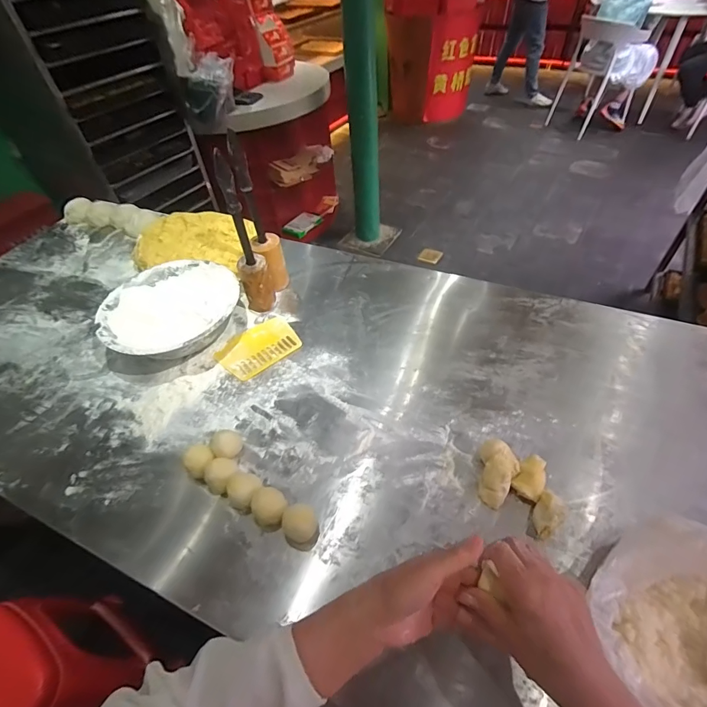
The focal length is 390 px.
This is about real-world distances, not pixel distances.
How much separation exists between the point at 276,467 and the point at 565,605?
0.422m

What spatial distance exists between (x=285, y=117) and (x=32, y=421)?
1.842 m

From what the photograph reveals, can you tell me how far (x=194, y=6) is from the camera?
5.325 feet

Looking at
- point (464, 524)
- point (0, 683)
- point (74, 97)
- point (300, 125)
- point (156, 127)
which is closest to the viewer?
point (464, 524)

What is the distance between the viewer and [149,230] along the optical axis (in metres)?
1.007

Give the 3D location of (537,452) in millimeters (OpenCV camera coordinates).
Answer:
(292, 157, 620)

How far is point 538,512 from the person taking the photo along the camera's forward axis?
1.795ft

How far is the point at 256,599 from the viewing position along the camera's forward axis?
51.7 cm

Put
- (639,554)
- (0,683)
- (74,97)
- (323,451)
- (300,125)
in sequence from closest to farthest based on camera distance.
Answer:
(639,554) < (323,451) < (0,683) < (74,97) < (300,125)

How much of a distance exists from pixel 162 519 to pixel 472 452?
488mm

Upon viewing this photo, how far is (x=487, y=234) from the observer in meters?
2.384

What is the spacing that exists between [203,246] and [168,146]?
110.4 cm

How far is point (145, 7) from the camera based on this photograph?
142.1cm

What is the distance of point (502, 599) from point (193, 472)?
0.449 metres

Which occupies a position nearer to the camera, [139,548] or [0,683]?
[139,548]

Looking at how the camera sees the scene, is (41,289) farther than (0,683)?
Yes

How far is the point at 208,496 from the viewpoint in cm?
60.7

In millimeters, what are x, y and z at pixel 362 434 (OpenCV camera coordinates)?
(15, 136, 654)

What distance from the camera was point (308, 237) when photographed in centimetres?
236.3

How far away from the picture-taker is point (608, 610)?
1.344 ft

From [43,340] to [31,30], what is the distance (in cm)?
107.5

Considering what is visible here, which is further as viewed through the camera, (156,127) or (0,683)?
(156,127)

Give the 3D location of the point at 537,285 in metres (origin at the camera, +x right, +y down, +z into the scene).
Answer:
(0.971, -0.357, 2.058)
